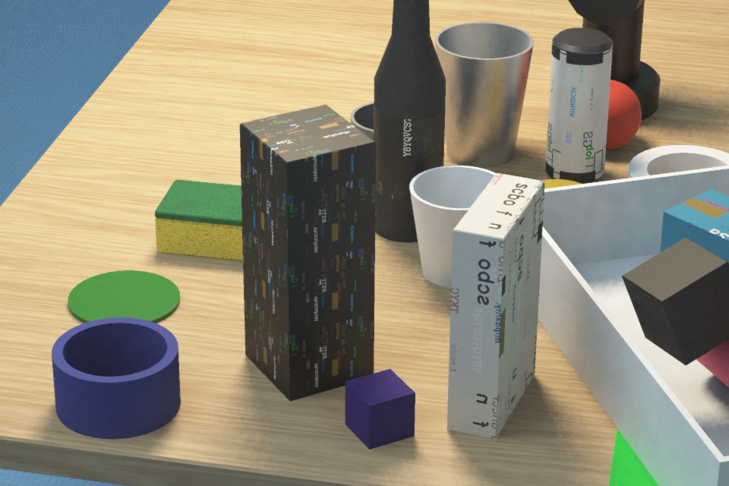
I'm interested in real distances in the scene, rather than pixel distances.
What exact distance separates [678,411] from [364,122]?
0.54m

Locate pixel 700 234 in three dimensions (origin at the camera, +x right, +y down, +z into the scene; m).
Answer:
(0.262, -0.007, 1.603)

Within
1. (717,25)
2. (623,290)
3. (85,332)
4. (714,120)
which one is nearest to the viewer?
(85,332)

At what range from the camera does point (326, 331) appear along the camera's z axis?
1.52 meters

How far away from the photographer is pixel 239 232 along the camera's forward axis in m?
1.71

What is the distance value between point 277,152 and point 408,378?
0.722ft

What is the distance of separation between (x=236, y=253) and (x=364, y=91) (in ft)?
1.21

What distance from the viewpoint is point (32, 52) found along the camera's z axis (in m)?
3.82

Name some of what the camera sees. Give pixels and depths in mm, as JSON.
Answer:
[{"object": "sponge", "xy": [200, 220], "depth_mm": 1707}, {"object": "can", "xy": [579, 105], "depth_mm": 1807}]

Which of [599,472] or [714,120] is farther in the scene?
[714,120]

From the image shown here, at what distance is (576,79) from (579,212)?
16.1 cm

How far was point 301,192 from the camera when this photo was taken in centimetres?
145.1

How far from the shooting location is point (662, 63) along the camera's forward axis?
209.5 centimetres

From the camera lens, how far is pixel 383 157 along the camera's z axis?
5.652ft

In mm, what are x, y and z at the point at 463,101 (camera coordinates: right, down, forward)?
(89, -127, 1843)

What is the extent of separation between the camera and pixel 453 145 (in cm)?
187.9

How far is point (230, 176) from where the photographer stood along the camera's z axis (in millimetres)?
1860

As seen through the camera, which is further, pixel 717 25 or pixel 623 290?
pixel 717 25
